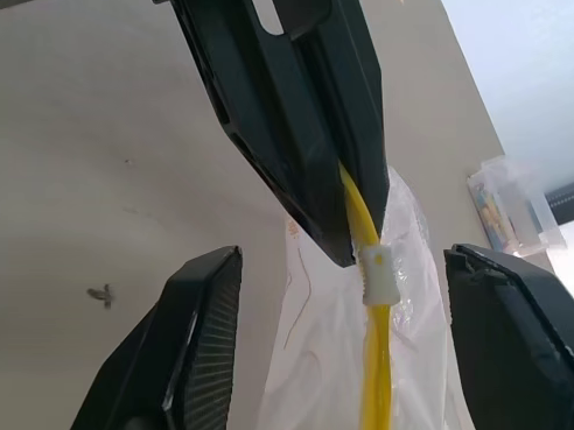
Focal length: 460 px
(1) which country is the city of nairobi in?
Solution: kenya
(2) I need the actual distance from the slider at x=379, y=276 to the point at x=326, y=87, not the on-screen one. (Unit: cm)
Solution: 4.0 cm
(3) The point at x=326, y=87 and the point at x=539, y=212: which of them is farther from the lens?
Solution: the point at x=539, y=212
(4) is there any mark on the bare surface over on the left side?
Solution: yes, there's a small dark smudge on the otherwise plain surface.
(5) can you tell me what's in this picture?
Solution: it's a close-up of dark gripper parts around a clear plastic bag with a yellow strip, on a plain greyish surface with a clear container off to the right.
